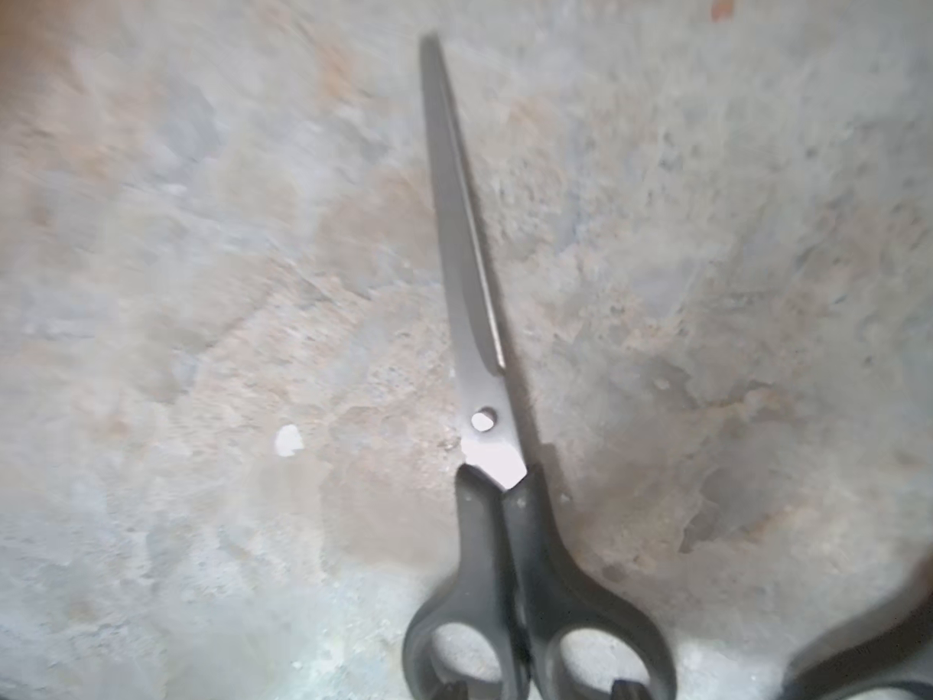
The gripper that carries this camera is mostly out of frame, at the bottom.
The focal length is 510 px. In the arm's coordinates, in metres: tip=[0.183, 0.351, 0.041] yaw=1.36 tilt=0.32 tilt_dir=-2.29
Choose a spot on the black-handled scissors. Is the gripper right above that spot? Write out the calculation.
Black-handled scissors: pixel (521, 592)
Spot straight below the gripper: (568, 626)
Error right in the image ≈ -0.011 m
Error up in the image ≈ 0.004 m
Image right, in the arm's axes = (cos(yaw), sin(yaw)) = (cos(1.36), sin(1.36)) = (0.209, 0.978)
Image up, in the arm's axes = (-sin(yaw), cos(yaw)) = (-0.978, 0.209)
Move = error right · image right + error up · image up = -0.011 · (0.209, 0.978) + 0.004 · (-0.978, 0.209) = (-0.006, -0.010) m
Target = tip + move = (0.183, 0.351) + (-0.006, -0.010) = (0.177, 0.341) m
Distance to move = √((-0.006)² + (-0.010)²) = 0.012 m
Lined up (within 0.02 m)? 0.012 < 0.02, so yes
